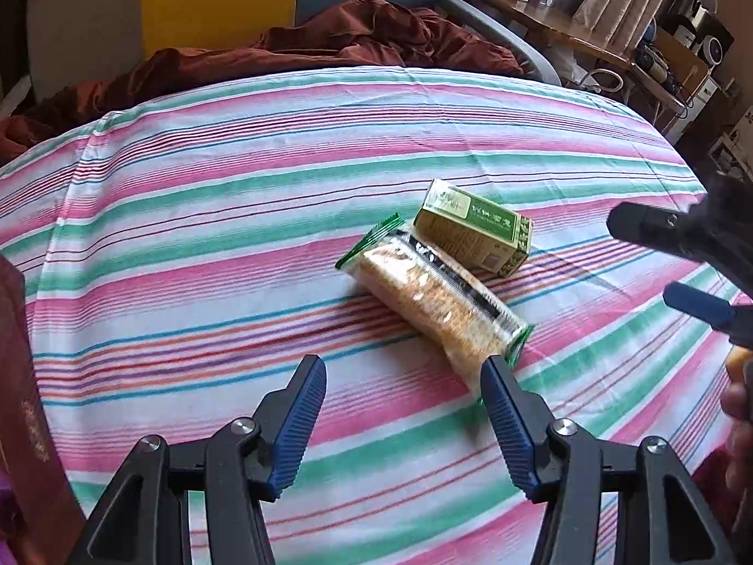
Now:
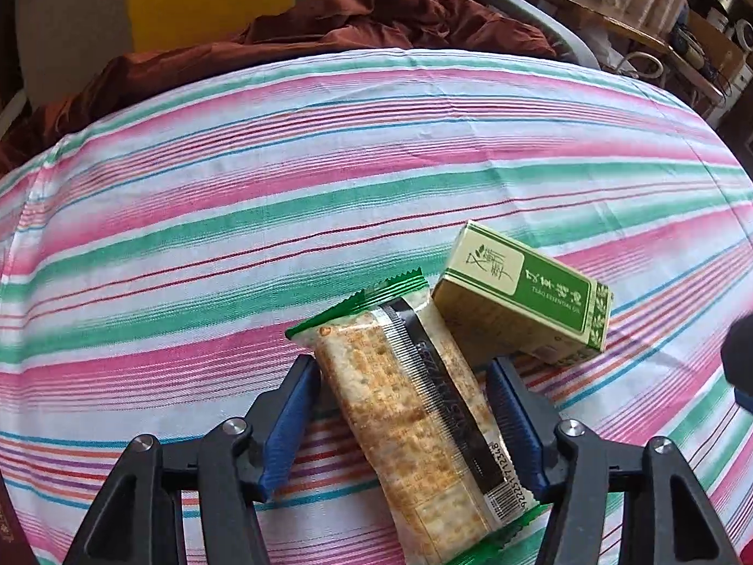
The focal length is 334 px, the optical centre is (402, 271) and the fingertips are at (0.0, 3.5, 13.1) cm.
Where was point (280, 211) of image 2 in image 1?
[331, 172]
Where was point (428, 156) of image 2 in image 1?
[427, 145]
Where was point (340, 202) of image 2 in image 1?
[372, 170]
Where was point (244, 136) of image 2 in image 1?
[295, 122]
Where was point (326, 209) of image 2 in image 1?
[363, 173]
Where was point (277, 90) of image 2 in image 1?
[313, 91]
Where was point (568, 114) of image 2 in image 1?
[528, 120]
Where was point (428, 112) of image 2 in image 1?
[425, 116]
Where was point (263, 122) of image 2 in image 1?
[308, 114]
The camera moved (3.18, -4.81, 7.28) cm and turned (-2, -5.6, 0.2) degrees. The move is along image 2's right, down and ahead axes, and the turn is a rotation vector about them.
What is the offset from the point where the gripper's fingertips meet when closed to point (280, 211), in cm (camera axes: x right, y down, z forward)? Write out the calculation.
In image 1: (331, 172)
Lens distortion: small
With the camera's turn undone = (331, 172) rotated by (2, 5.6, -0.2) degrees = (364, 161)
Parallax in x = 364 - 280 = 84 px
Pixels from centre = 364 - 402 = -38 px
Depth = (focal length * move right - pixels from centre * move ahead) / parallax = (334 * 3.18 - (-38) * 7.28) / 84 = (1062.12 - (-276.64)) / 84 = 1338.76 / 84 = 15.9 cm
Right of the camera ~ -6.2 cm
Down from the camera ~ -3.1 cm
Offset = (right, down, depth) - fingertips = (-6.2, -3.1, 15.9) - (0.0, 3.5, 13.1) = (-6.2, -6.6, 2.8) cm
Would closing now pinch that exact spot? no
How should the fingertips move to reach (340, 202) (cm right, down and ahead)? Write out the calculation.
In image 1: (372, 170)
Lens distortion: small
With the camera's turn undone = (372, 170) rotated by (2, 5.6, -0.2) degrees = (404, 158)
Parallax in x = 404 - 340 = 64 px
Pixels from centre = 404 - 402 = 2 px
Depth = (focal length * move right - pixels from centre * move ahead) / parallax = (334 * 3.18 - 2 * 7.28) / 64 = (1062.12 - 14.56) / 64 = 1047.56 / 64 = 16.4 cm
Right of the camera = (x - centre x) * depth / focal length = (340 - 402) * 16.4 / 334 = -3.0 cm
Down from the camera = (y - centre y) * depth / focal length = (202 - 271) * 16.4 / 334 = -3.4 cm
Offset = (right, down, depth) - fingertips = (-3.0, -3.4, 16.4) - (0.0, 3.5, 13.1) = (-3.0, -6.9, 3.3) cm
Would closing now pinch that exact spot? no
